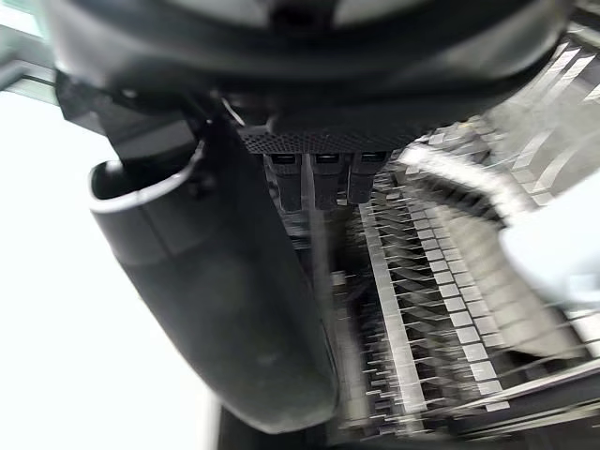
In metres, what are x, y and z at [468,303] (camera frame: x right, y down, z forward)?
(0.231, 0.106, 0.403)

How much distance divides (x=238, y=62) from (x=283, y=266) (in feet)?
0.14

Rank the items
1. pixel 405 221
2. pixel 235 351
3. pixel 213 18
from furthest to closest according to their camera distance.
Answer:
pixel 405 221
pixel 235 351
pixel 213 18

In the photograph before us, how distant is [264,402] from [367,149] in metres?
0.08

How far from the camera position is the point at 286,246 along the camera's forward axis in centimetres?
7.0

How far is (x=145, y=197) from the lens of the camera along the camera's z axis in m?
0.05

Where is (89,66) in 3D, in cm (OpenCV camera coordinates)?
(-3.4, -2.6, 4.5)

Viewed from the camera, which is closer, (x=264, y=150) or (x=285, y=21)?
(x=285, y=21)

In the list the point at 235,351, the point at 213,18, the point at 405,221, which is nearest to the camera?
the point at 213,18

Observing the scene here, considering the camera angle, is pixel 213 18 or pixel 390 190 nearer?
pixel 213 18

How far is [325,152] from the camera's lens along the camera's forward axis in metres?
0.08

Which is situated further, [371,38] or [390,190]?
[390,190]

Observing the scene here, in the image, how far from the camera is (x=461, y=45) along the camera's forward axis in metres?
0.04

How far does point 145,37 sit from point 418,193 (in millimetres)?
555

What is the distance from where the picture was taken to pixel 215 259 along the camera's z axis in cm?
5.5

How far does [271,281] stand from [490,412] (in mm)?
345

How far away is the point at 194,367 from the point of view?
0.07m

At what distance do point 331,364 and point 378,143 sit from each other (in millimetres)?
69

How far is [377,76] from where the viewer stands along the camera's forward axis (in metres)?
0.05

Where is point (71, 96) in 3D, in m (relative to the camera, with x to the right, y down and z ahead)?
(-0.040, -0.022, 0.048)

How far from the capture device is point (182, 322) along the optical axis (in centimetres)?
6.1

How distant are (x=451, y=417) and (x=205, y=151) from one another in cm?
36.8

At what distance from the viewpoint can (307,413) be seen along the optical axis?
0.09 m
